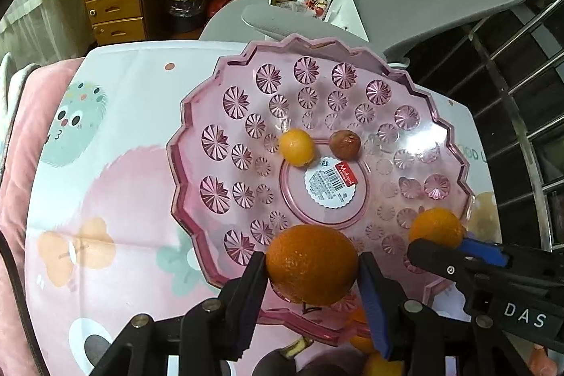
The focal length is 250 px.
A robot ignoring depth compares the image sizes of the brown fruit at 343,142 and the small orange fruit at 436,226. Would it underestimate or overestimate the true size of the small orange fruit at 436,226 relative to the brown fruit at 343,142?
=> overestimate
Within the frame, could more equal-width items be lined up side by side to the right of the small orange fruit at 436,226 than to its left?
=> no
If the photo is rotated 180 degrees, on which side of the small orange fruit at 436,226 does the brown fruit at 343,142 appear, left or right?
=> right
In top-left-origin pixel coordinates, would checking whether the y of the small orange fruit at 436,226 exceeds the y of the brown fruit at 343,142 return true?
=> yes
